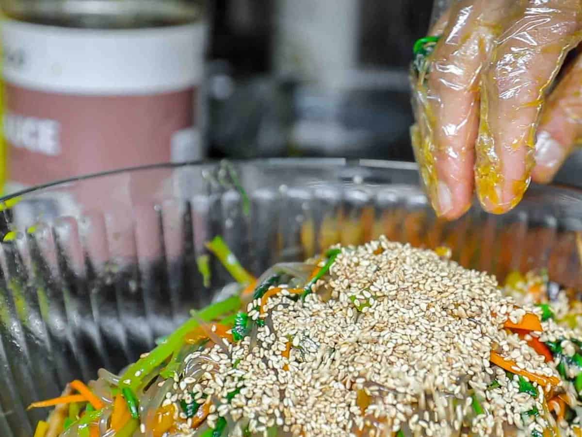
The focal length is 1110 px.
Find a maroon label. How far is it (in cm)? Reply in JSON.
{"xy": [89, 131], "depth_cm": 54.4}
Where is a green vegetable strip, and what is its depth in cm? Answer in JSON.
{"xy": [174, 343], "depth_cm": 44.3}
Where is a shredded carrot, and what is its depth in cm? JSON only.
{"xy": [523, 372], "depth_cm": 41.6}
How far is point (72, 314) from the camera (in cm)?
45.9
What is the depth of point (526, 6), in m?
0.42
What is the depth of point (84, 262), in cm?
46.8
